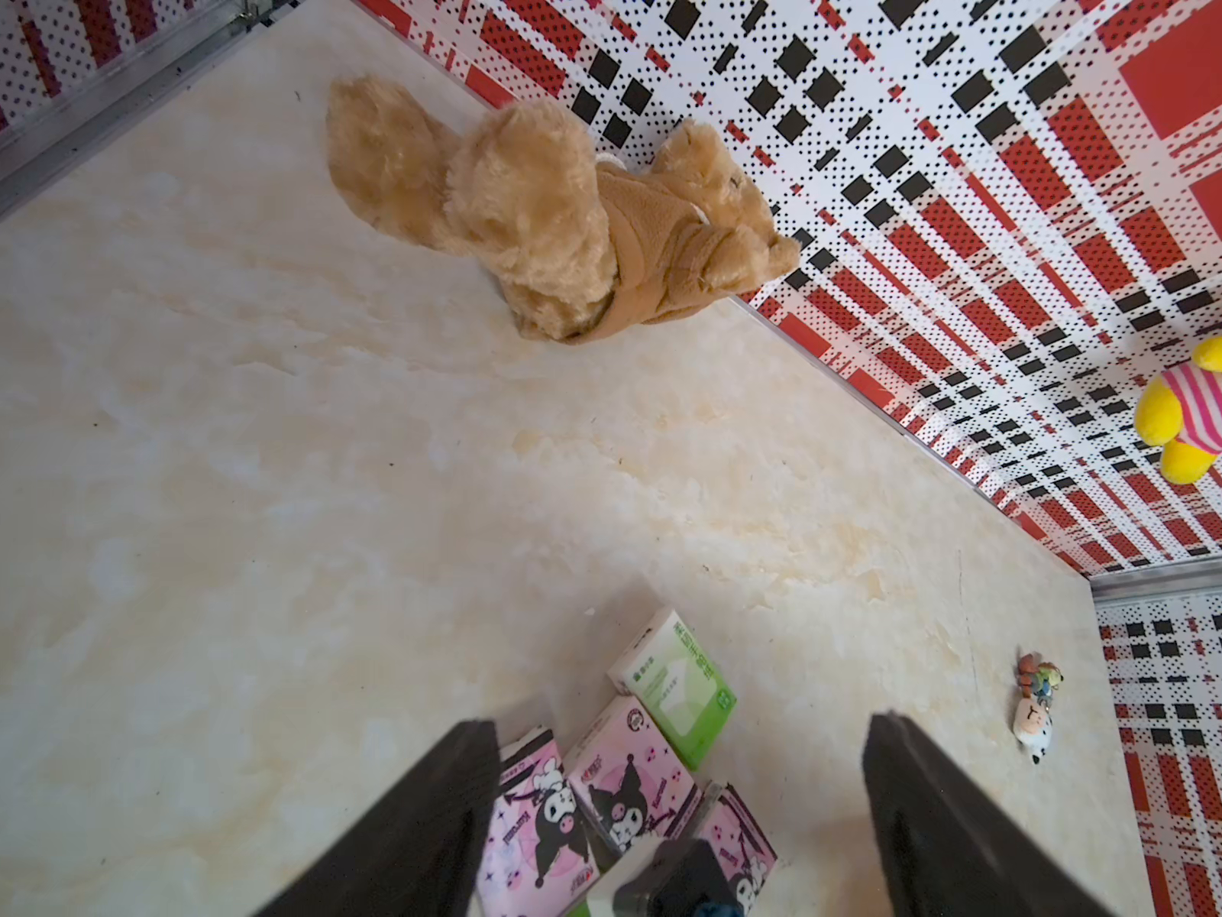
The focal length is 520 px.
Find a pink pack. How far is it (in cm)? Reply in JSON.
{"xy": [629, 775], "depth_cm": 28.4}
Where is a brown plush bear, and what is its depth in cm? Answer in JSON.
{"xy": [609, 250], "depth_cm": 29.2}
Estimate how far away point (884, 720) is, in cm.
9.1
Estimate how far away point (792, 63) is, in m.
0.39
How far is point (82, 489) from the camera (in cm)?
21.8
